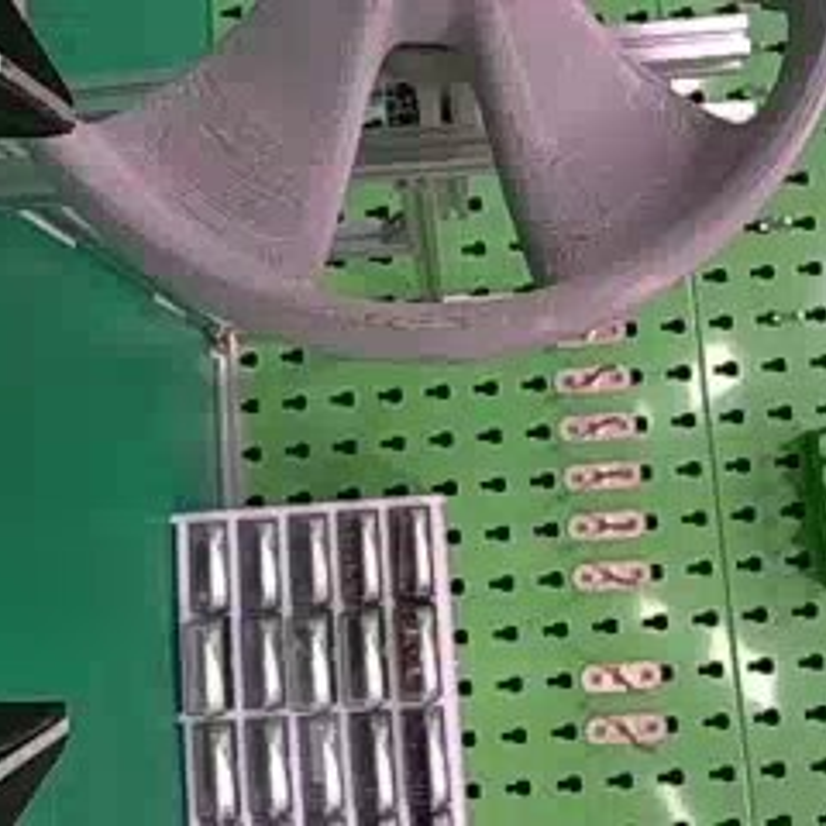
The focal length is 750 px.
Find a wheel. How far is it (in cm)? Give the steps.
Location: (204, 177)
Edge pixels: (56, 180), (779, 180)
Size in pixels = 779 − 56 = 723 px
Actual size ≈ 21.9 cm
Distance = focal length × actual size / size in pixels = 750 × 21.9 / 723 = 22.7 cm
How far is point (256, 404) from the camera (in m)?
0.792
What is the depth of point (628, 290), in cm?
22.4
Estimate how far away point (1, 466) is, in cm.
40.1
